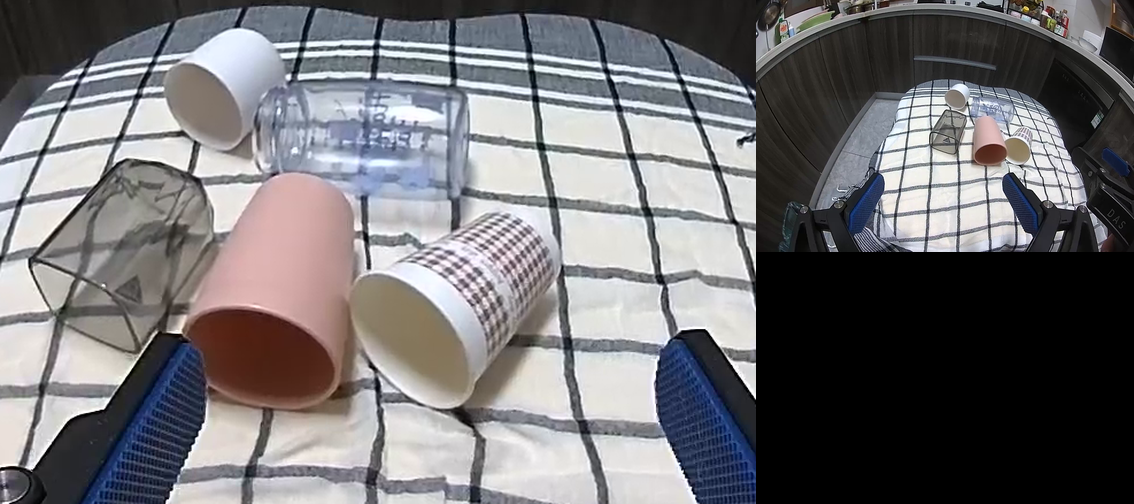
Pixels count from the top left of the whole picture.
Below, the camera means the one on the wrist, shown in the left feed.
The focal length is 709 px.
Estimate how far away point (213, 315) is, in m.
0.31
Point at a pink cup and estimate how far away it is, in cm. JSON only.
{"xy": [273, 285], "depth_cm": 29.5}
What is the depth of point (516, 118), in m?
0.50
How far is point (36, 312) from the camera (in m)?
0.35
